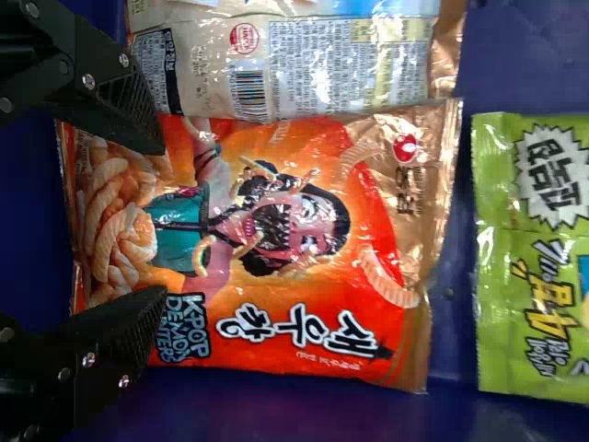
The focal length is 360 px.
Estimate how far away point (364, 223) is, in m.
0.187
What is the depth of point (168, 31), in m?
0.193
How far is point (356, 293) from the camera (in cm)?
19.4
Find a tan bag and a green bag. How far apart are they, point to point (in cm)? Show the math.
Tan bag: at (313, 70), depth ≈ 18.7 cm
Green bag: at (530, 258), depth ≈ 19.8 cm
Difference in the image plane ≈ 15.5 cm
Depth difference = 19.8 − 18.7 = 1.1 cm
Straight-line distance = √(difference in the image plane² + depth difference²) = √(15.5² + 1.1²) = 15.5 cm
